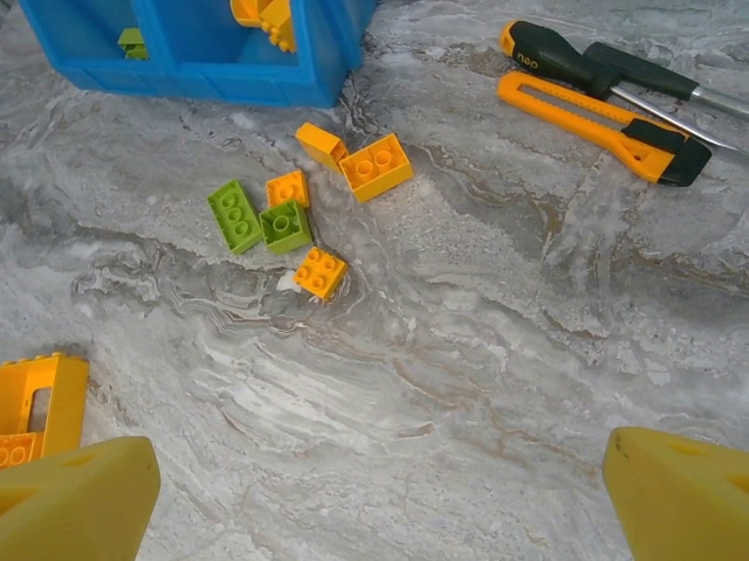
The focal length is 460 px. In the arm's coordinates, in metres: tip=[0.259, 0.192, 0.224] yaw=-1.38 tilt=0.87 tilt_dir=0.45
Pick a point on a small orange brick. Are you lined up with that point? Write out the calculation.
Small orange brick: at (318, 272)
Spot straight below the gripper: (482, 462)
Gap right in the image ≈ -0.105 m
Gap up in the image ≈ 0.134 m
Image right, in the arm's axes = (cos(yaw), sin(yaw)) = (cos(-1.38), sin(-1.38)) = (0.190, -0.982)
Image up, in the arm's axes = (-sin(yaw), cos(yaw)) = (0.982, 0.190)
Move = gap right * image right + gap up * image up = -0.105 * (0.190, -0.982) + 0.134 * (0.982, 0.190) = (0.112, 0.129) m
Target = tip + move = (0.259, 0.192) + (0.112, 0.129) = (0.371, 0.321) m
Distance to move = sqrt(0.112^2 + 0.129^2) = 0.171 m
Lined up (within 0.02 m)? 0.171 >= 0.02, so no
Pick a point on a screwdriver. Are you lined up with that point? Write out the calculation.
Screwdriver: at (555, 55)
Spot straight below the gripper: (482, 462)
Gap right in the image ≈ 0.084 m
Gap up in the image ≈ 0.273 m
Image right, in the arm's axes = (cos(yaw), sin(yaw)) = (cos(-1.38), sin(-1.38)) = (0.190, -0.982)
Image up, in the arm's axes = (-sin(yaw), cos(yaw)) = (0.982, 0.190)
Move = gap right * image right + gap up * image up = 0.084 * (0.190, -0.982) + 0.273 * (0.982, 0.190) = (0.284, -0.031) m
Target = tip + move = (0.259, 0.192) + (0.284, -0.031) = (0.543, 0.161) m
Distance to move = sqrt(0.284^2 + (-0.031)^2) = 0.286 m
Lined up (within 0.02 m)? 0.286 >= 0.02, so no
